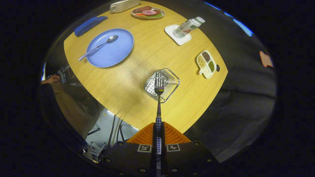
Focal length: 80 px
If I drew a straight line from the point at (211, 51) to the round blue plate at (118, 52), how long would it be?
Just about 550 mm.
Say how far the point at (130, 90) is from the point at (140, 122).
About 174 mm.
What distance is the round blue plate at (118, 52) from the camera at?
About 250 mm.
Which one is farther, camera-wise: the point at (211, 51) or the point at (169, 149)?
The point at (211, 51) is further.
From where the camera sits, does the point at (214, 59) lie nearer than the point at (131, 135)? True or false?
True
